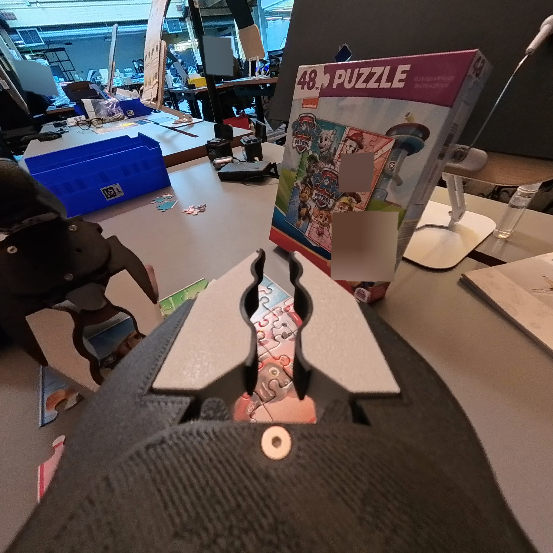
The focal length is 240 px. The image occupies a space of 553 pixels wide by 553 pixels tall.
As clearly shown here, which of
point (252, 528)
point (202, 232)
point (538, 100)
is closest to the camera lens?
point (252, 528)

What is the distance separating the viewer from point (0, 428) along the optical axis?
22.2 centimetres

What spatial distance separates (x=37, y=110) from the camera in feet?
10.690

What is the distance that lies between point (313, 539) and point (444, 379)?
0.224m

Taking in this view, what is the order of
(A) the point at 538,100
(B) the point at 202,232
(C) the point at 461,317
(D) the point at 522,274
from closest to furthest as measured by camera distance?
(A) the point at 538,100 < (C) the point at 461,317 < (D) the point at 522,274 < (B) the point at 202,232

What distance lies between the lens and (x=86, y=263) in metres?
0.200

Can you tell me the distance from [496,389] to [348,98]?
0.288 meters

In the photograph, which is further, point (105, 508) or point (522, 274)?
point (522, 274)

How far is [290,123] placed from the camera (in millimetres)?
296

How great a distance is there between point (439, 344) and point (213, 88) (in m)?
1.799

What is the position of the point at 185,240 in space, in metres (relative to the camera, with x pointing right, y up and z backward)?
(-0.160, 0.064, -0.427)

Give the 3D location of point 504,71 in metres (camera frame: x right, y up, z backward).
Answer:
(0.179, 0.162, -0.190)

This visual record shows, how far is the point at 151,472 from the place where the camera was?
0.046 meters

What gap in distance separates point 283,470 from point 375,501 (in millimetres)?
17

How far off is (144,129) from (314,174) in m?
1.300

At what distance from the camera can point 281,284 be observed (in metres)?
0.319

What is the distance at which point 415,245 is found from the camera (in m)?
0.340

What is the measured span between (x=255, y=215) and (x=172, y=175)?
39.1 cm

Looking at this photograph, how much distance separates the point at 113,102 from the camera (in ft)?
5.258

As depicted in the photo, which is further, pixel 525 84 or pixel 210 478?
pixel 525 84

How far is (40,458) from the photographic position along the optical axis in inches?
7.90

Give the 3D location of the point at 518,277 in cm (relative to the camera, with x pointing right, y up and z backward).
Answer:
(27.3, 0.0, -27.4)
